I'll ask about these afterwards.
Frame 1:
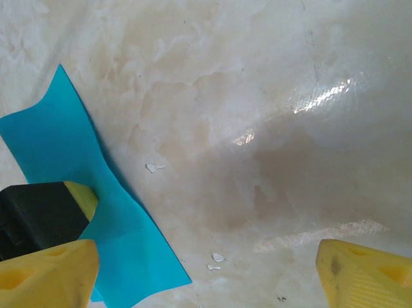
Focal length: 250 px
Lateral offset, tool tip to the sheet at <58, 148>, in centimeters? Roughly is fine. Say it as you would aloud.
Thirteen centimetres left
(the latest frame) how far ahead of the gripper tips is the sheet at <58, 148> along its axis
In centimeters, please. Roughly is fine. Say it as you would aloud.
Fourteen centimetres
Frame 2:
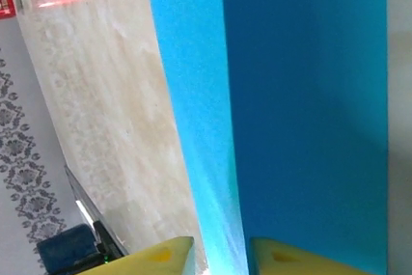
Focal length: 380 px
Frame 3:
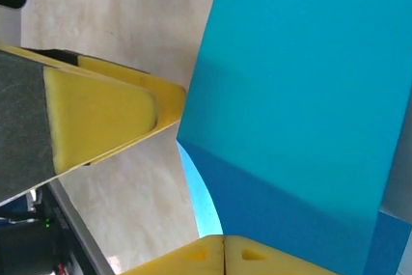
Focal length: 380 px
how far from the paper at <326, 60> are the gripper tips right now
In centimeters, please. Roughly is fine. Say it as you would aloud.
Six centimetres
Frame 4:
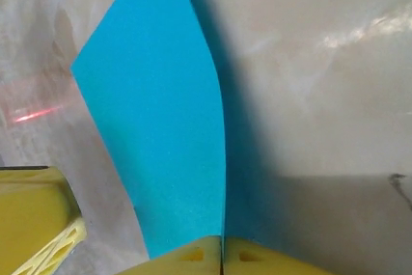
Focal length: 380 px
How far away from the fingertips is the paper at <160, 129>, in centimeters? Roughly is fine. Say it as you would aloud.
Four centimetres
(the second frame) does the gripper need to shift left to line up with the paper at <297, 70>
No
